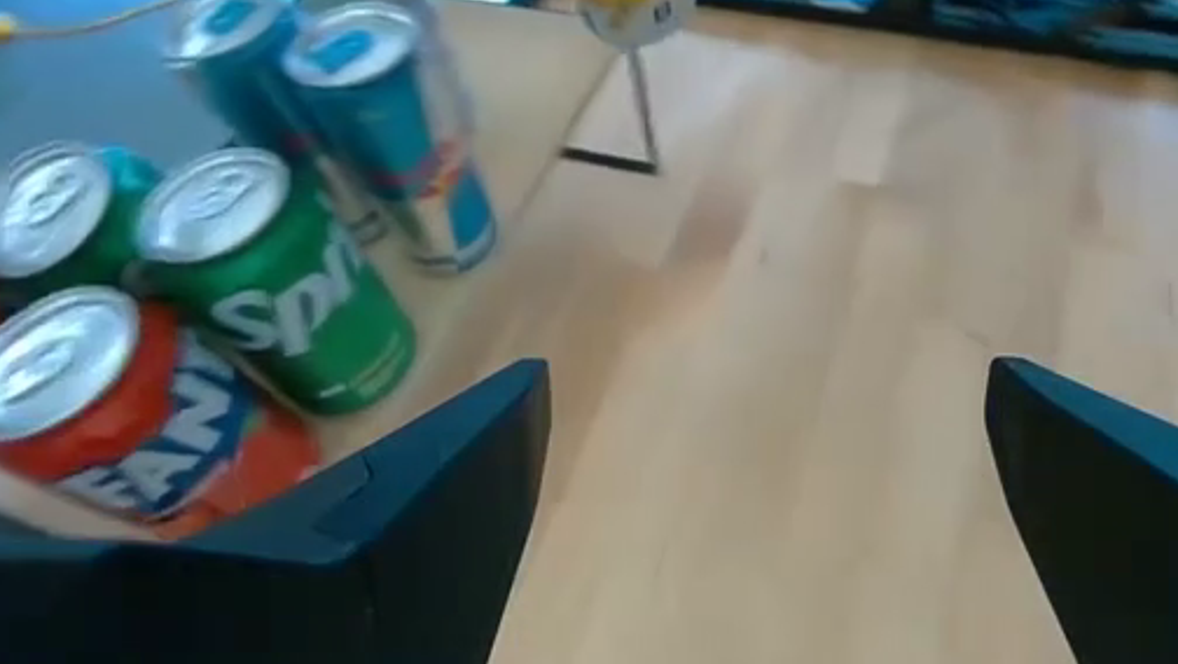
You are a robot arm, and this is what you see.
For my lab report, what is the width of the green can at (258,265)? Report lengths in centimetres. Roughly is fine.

6 cm.

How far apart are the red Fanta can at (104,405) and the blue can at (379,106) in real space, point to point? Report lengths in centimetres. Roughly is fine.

14 cm.

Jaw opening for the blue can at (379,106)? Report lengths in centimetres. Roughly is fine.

5 cm.

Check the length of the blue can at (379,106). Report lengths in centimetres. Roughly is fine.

14 cm.

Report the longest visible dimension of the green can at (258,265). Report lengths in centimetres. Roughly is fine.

13 cm.

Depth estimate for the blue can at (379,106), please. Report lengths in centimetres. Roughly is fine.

31 cm.

